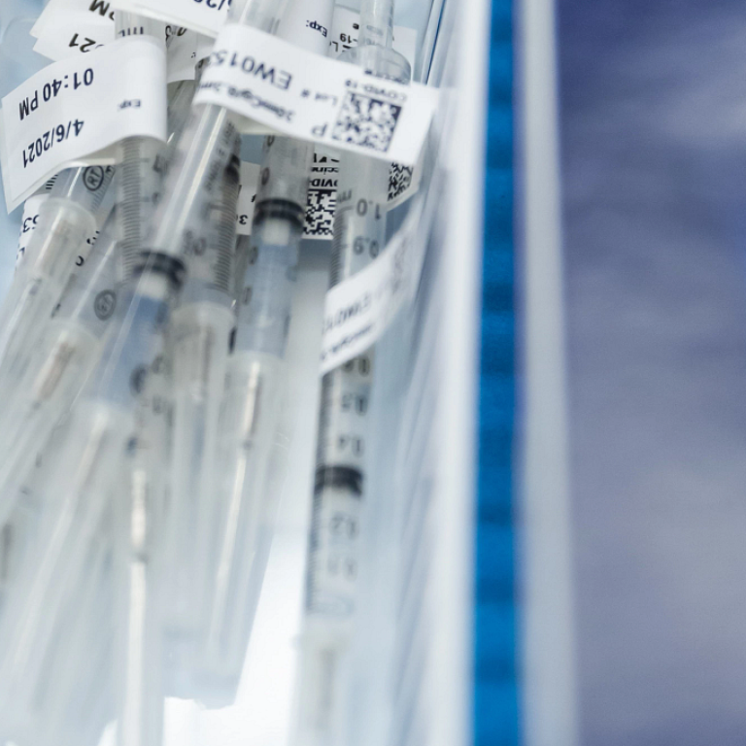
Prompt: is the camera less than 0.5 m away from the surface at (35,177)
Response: yes

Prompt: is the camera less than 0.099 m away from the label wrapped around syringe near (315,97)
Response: no

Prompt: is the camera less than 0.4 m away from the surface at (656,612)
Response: yes

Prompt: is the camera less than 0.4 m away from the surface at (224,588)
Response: yes

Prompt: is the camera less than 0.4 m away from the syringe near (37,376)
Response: yes

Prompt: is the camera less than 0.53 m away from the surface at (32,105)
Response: yes

